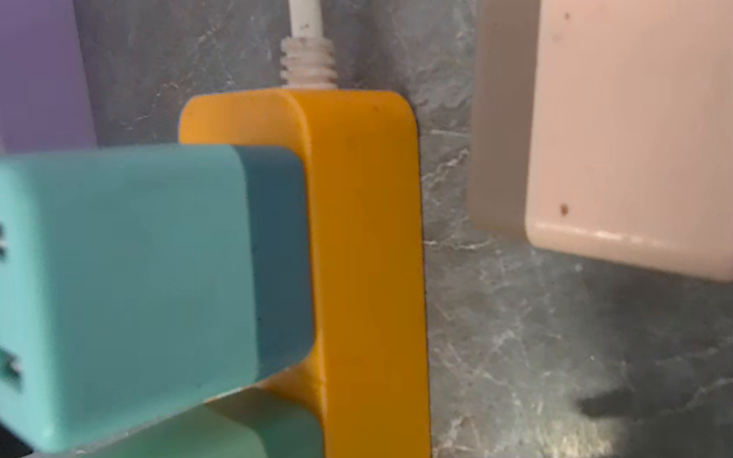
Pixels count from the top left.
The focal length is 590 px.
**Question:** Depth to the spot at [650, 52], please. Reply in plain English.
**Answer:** I'd estimate 71 mm.

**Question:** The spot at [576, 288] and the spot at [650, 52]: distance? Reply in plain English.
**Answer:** My estimate is 54 mm.

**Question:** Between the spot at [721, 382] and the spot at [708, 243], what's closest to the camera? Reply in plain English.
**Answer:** The spot at [708, 243] is nearer.

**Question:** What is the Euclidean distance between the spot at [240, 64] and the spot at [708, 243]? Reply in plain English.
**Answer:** Best guess: 151 mm.

